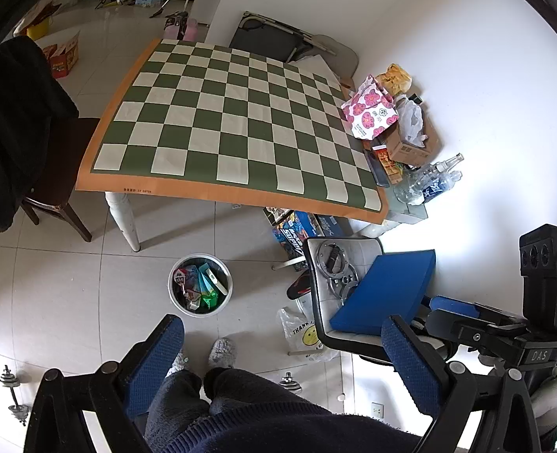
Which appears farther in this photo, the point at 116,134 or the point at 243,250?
the point at 243,250

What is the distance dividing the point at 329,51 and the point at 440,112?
911 mm

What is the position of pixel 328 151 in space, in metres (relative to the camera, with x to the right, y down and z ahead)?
(0.157, -0.243, 0.731)

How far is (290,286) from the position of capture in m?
1.307

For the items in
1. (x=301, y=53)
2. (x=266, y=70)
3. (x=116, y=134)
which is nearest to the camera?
(x=116, y=134)

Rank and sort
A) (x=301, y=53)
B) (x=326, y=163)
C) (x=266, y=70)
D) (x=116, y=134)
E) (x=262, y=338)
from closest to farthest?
1. (x=116, y=134)
2. (x=326, y=163)
3. (x=266, y=70)
4. (x=262, y=338)
5. (x=301, y=53)

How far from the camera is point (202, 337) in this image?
1.007 metres

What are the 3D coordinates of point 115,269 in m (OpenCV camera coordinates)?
(-0.779, 0.185, 0.936)

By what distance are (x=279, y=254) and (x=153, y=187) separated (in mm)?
967

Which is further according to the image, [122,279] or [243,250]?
[243,250]

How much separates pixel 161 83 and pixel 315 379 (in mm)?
1539

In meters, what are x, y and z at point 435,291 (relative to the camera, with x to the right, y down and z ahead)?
(0.661, 0.257, 0.821)

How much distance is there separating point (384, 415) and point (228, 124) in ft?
4.917

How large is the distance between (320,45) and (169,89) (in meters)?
1.225

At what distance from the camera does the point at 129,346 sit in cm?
83.4

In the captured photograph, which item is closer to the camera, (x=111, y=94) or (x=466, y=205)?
(x=466, y=205)

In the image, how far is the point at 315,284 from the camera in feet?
2.890

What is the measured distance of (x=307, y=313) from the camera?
1.279 metres

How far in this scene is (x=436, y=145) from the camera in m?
0.763

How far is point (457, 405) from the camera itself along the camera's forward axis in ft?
0.144

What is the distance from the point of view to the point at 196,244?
1168 millimetres

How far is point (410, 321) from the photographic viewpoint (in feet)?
2.074

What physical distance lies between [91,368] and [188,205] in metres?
0.982
